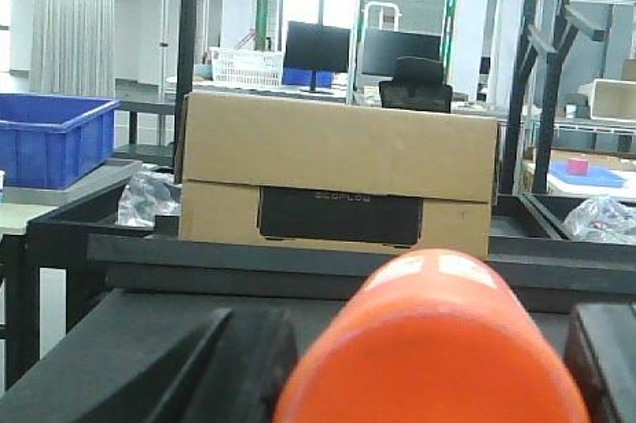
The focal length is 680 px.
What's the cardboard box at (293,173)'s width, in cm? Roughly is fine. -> Around 21 cm, I'd say.
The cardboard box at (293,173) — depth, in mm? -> About 970 mm from the camera.
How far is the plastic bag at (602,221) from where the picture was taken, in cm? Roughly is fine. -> It's roughly 169 cm from the lens.
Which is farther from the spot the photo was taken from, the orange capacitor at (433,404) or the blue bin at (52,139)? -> Probably the blue bin.
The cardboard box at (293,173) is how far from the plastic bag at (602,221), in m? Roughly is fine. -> I get 0.97 m.
